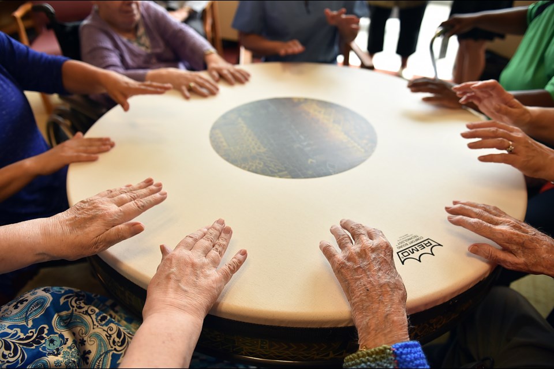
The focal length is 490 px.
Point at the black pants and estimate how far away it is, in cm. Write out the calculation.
Position in the image: (405, 29)
Edges: (369, 34), (420, 23)
Size in pixels = √((420 − 369)² + (34 − 23)²) = 52 px
True size ≈ 26.0 cm
Distance = focal length × true size ÷ size in pixels = 490 × 26.0 ÷ 52 = 245.0 cm
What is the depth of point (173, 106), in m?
1.336
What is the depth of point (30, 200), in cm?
118.9
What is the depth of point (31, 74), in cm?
126.0
